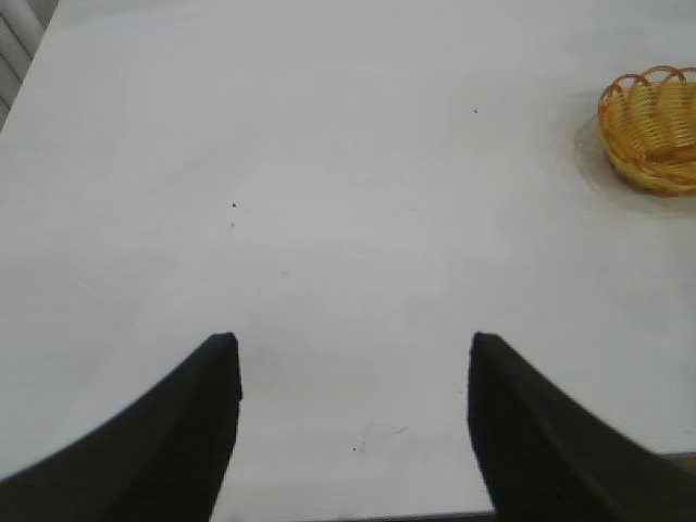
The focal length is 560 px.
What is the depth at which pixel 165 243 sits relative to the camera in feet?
1.334

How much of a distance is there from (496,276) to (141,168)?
28.5 cm

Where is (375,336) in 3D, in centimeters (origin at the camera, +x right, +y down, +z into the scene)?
(1.3, 5.9, 36.7)

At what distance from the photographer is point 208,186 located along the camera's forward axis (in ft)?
1.431

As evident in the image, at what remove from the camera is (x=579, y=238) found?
0.409 meters

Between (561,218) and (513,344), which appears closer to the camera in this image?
(513,344)

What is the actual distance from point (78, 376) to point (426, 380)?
0.216 m

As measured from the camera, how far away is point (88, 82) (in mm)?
503

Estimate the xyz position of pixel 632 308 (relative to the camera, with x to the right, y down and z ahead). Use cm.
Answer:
(18.5, 4.1, 37.7)

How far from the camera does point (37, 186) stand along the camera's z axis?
0.435 metres

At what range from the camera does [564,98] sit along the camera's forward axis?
49.1 centimetres

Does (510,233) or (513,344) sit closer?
(513,344)

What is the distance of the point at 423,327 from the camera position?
0.370 metres

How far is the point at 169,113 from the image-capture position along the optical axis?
48.0cm

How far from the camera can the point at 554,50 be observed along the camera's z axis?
20.73 inches

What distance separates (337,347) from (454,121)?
227 millimetres

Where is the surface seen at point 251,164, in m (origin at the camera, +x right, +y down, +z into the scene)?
(-0.083, -0.065, 0.449)

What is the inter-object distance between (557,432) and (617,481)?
0.53 inches

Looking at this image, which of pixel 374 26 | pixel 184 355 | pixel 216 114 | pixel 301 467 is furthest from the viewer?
pixel 374 26

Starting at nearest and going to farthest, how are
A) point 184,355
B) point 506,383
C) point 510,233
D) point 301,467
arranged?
point 506,383, point 301,467, point 184,355, point 510,233

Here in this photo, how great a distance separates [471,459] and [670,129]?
0.299m

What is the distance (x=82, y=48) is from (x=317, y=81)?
0.739 ft

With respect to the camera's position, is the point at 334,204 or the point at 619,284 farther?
the point at 334,204
